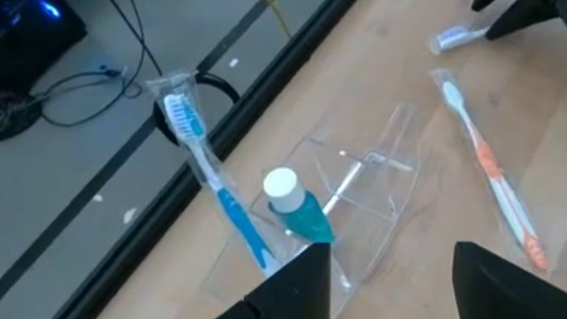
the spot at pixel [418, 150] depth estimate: 39 cm
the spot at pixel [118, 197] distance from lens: 168 cm
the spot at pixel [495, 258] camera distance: 9 cm
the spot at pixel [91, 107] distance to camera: 203 cm
